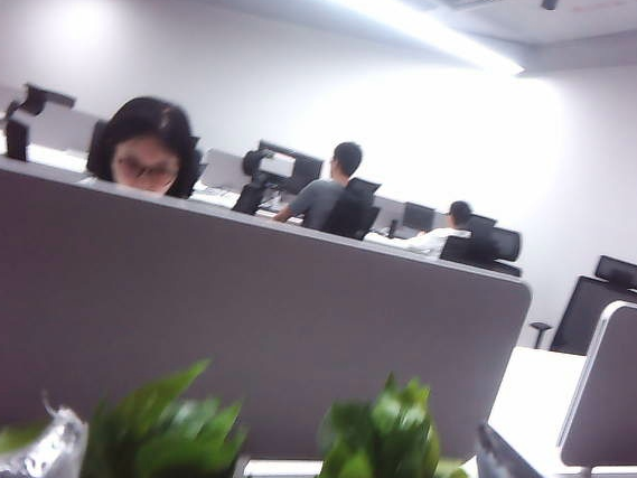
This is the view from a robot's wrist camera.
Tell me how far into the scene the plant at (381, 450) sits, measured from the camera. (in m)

Approximately 0.379 meters

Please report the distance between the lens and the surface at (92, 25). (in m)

Approximately 5.009 meters

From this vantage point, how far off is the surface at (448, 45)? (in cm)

Approximately 493.8 centimeters

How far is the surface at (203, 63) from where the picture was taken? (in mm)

Approximately 4993 millimeters

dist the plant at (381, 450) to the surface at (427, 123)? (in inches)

Approximately 195.3 inches

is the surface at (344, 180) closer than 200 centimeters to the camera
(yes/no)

No

